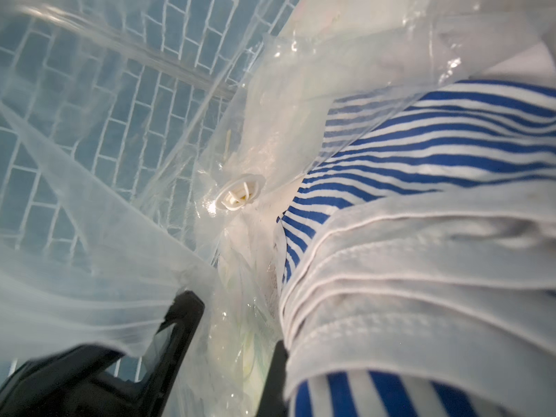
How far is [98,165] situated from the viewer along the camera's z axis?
0.575 m

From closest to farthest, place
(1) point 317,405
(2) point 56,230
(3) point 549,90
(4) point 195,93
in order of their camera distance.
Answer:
(1) point 317,405
(3) point 549,90
(2) point 56,230
(4) point 195,93

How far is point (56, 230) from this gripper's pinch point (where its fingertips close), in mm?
638

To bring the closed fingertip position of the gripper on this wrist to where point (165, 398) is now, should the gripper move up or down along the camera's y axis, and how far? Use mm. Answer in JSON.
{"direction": "down", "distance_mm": 42}

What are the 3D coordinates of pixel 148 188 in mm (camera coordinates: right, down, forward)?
(-322, -46, 612)

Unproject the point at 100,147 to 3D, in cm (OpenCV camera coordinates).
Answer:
(-41.3, -13.3, 58.2)

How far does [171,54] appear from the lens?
65.4 cm

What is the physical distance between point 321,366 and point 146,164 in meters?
0.672

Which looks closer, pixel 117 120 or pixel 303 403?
pixel 303 403

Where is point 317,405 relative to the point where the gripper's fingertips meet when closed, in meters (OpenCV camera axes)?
(0.003, -0.004, -0.033)

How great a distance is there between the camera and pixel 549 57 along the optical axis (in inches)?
3.63

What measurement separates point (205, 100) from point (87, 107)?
27.0cm

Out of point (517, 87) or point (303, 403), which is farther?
point (517, 87)

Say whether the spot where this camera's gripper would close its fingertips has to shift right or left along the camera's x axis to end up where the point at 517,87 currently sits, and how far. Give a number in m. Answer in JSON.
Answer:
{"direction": "right", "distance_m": 0.095}

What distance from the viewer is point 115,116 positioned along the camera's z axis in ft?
1.986

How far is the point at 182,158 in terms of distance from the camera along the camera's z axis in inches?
25.88

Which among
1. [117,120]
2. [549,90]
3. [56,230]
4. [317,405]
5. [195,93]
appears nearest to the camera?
[317,405]

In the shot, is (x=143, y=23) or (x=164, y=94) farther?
(x=164, y=94)

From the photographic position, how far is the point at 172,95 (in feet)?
2.210

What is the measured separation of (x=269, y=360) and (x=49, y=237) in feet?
1.757

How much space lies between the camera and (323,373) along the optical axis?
6.2 centimetres

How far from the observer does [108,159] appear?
58.7 centimetres

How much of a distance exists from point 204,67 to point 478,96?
720 mm

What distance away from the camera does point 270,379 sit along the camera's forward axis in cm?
7.2

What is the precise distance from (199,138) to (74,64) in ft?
0.962

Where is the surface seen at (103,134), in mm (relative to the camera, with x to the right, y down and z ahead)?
(-410, -163, 588)

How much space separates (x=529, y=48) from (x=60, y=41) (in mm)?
817
